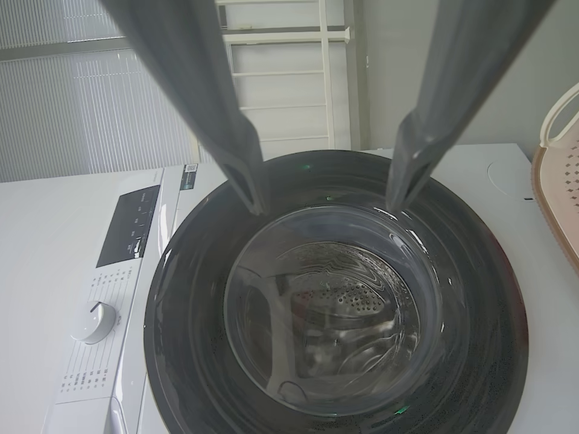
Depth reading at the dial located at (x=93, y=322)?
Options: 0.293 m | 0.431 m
0.431 m
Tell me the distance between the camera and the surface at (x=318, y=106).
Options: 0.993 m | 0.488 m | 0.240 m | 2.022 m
2.022 m
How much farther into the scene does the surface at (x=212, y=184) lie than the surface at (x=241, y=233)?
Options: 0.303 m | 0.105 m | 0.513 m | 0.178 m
0.105 m
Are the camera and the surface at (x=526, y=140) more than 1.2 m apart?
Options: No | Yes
No
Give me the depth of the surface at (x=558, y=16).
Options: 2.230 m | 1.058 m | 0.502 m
0.502 m
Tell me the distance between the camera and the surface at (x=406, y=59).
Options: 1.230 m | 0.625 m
1.230 m
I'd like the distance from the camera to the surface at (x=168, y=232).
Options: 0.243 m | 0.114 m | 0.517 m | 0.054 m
0.517 m
